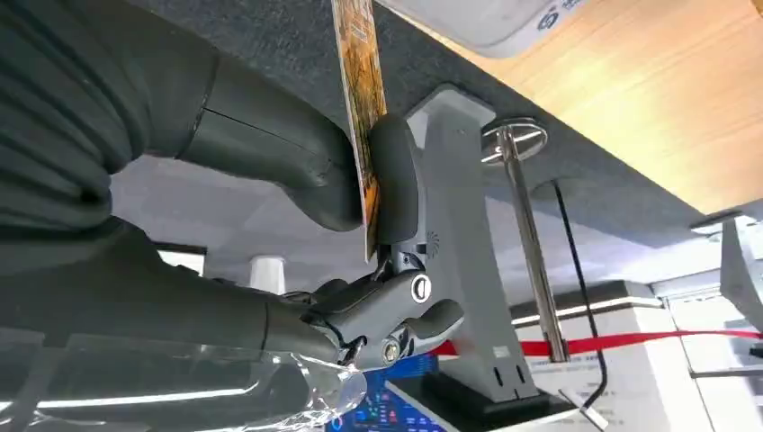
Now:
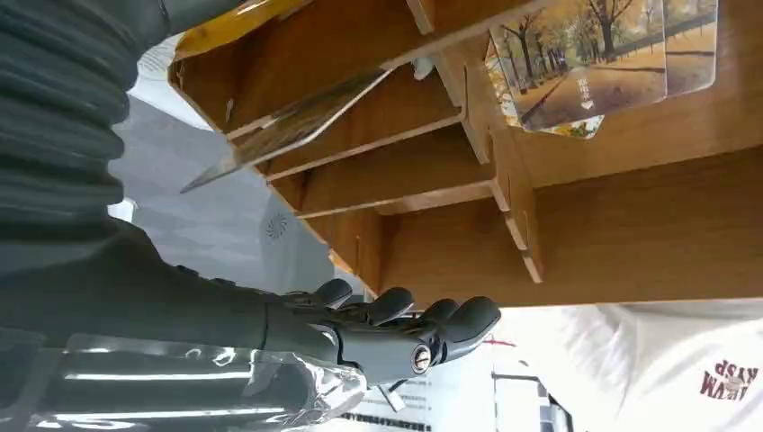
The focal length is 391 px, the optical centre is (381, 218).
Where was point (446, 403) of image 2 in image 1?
[641, 415]
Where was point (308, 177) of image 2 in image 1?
out of view
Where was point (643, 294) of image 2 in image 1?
out of view
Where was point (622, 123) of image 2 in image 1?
out of view
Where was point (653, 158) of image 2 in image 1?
out of view
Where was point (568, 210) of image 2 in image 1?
out of view
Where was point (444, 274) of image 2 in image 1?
out of view
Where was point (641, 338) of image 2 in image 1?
out of view
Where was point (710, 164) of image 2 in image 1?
out of view
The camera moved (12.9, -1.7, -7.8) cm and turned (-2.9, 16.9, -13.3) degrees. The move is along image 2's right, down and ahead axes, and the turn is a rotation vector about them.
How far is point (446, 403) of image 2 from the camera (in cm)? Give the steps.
In image 1: (641, 415)
Lens distortion: small
Without the rotation = (641, 415) rotated by (2.9, -16.9, 13.3) degrees = (455, 404)
Parallax in x = 455 - 446 = 9 px, too small to triangulate
Depth by eye: about 510.4 cm
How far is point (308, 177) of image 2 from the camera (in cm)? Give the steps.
In image 1: out of view, so can't triangulate
Depth by eye: about 20.1 cm
